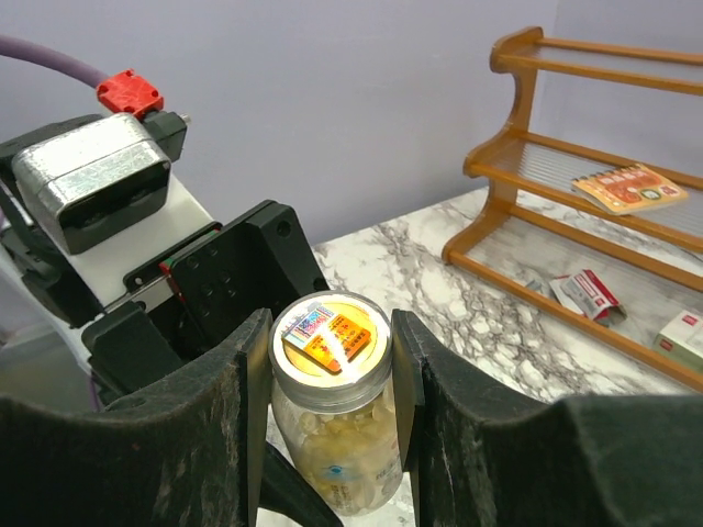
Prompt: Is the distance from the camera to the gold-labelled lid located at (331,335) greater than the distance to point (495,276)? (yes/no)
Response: no

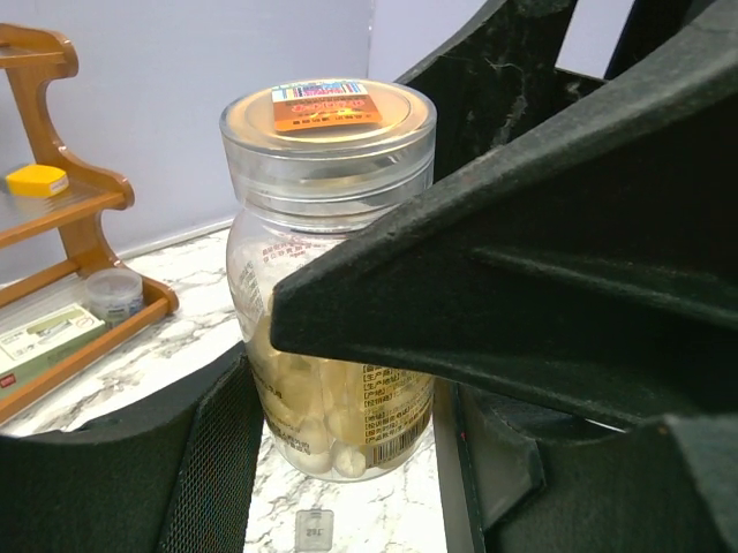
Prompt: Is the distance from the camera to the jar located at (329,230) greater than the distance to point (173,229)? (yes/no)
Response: no

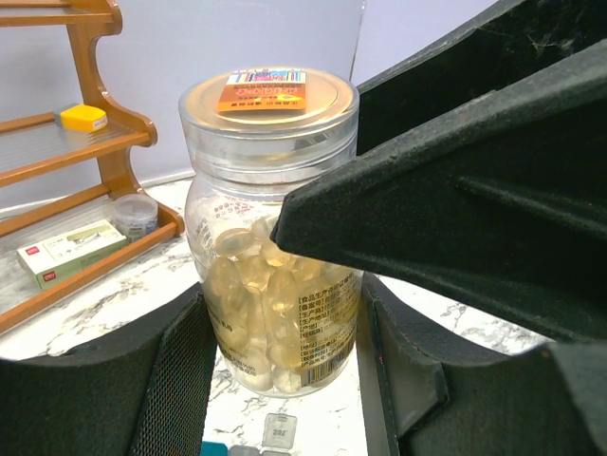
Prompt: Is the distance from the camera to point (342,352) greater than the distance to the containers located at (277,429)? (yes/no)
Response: no

